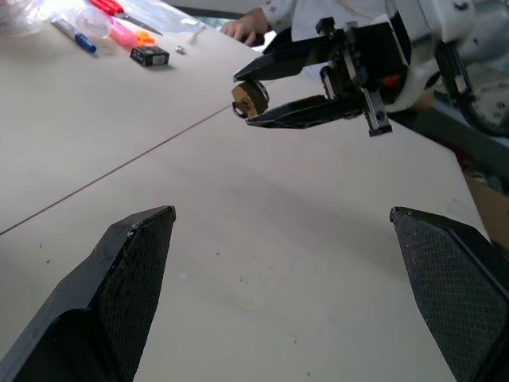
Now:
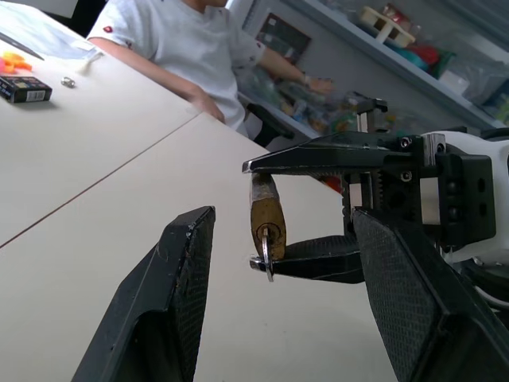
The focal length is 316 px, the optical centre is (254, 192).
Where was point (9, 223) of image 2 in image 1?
[147, 140]
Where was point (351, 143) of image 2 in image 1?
moved
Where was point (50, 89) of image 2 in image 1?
[168, 54]
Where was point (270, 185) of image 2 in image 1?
moved
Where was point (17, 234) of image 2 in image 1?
[153, 146]
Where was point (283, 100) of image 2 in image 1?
hidden
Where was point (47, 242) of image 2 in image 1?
[171, 153]
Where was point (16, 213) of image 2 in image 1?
[151, 134]
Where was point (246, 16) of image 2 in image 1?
out of view
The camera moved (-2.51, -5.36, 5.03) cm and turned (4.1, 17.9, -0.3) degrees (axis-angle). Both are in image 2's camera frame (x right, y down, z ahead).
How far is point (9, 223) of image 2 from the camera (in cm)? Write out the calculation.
Match in image 1: (147, 140)
Lens distortion: too large to triangulate
Depth ≈ 21.6 cm
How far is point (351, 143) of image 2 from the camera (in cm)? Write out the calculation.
Match in image 1: it moved, so can't triangulate
Depth ≈ 12.3 cm
